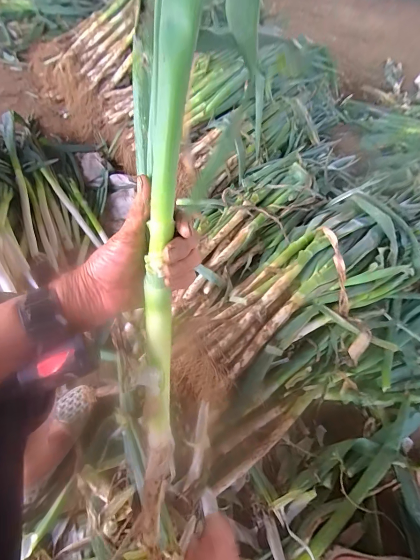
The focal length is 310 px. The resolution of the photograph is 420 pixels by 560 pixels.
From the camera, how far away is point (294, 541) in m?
0.605

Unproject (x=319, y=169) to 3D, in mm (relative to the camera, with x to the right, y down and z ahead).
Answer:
(411, -426, 1235)

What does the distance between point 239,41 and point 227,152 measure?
44.55 inches

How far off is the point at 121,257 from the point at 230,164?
1141 mm

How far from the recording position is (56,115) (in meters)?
1.947

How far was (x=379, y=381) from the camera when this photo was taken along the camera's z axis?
2.807 feet

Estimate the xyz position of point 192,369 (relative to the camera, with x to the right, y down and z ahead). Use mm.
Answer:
(-45, 207, 705)

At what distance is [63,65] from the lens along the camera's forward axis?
166.6cm

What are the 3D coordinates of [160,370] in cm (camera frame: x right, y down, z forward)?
(-5.6, 9.8, 32.4)

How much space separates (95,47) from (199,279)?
153.1cm

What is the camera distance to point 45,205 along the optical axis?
1.135m

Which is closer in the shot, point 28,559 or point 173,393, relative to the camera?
point 28,559

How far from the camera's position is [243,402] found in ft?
2.334

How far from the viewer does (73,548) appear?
1.718 feet

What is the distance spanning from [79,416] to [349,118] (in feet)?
6.728

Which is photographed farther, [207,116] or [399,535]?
[207,116]

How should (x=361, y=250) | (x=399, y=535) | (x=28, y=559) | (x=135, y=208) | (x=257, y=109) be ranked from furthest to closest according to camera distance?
(x=257, y=109), (x=361, y=250), (x=399, y=535), (x=28, y=559), (x=135, y=208)

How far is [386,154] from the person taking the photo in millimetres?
1531

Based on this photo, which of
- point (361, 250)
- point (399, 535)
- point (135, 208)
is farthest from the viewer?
point (361, 250)

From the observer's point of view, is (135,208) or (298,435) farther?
(298,435)

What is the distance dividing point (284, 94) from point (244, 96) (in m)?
0.254

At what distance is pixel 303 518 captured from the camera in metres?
0.642

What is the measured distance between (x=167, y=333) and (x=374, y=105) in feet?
7.512
